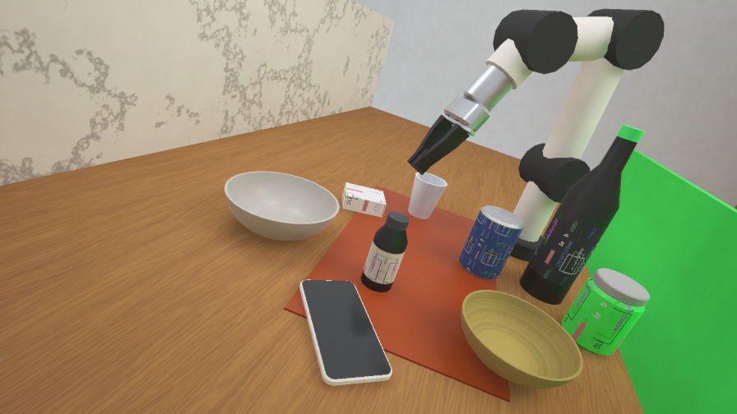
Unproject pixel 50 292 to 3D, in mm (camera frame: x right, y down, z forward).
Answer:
(-324, 87, 388)

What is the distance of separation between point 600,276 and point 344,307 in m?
0.36

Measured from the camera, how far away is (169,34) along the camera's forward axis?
2.206 feet

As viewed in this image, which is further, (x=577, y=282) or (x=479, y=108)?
(x=577, y=282)

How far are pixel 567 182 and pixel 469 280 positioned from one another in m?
0.27

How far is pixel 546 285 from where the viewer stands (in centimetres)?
63.3

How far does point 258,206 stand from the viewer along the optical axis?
0.65 m

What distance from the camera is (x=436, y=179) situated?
0.82 m

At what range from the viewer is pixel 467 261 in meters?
0.65

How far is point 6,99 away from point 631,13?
889 millimetres

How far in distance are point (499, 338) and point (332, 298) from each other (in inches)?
9.08

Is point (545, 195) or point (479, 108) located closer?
point (479, 108)

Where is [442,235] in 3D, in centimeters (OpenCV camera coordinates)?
(14.7, 5.7, 76.3)

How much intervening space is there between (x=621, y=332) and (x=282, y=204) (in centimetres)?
55.0

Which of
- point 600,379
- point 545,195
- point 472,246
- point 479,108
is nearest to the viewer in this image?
point 600,379

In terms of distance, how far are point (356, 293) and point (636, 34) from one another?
58.3 centimetres

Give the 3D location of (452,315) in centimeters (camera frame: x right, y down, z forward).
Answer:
(11.8, 15.3, 53.5)

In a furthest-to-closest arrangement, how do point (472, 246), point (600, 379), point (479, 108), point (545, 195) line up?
1. point (545, 195)
2. point (472, 246)
3. point (479, 108)
4. point (600, 379)

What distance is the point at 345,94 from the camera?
152.1 cm

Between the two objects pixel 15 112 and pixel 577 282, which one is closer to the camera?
pixel 15 112

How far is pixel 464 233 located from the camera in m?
0.80

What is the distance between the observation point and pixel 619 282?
53.6cm

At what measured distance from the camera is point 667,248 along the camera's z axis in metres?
0.91
